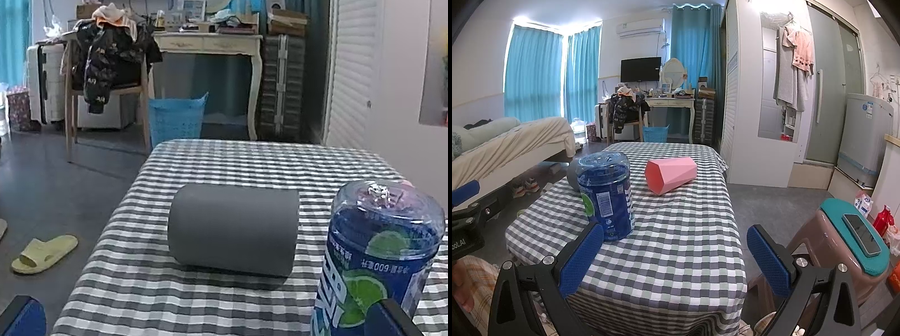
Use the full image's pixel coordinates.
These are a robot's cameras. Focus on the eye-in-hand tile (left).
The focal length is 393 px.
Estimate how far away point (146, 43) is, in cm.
192.4
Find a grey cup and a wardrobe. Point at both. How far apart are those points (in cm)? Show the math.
Grey cup: pixel (233, 228), depth ≈ 29.8 cm
Wardrobe: pixel (384, 22), depth ≈ 120.0 cm
Offset across the image ≈ 88.4 cm
Depth offset = 120.0 - 29.8 = 90.2 cm
Total distance = √(offset across the image² + depth offset²) = √(88.4² + 90.2²) = 126.3 cm
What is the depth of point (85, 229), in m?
1.427
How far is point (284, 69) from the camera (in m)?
2.378
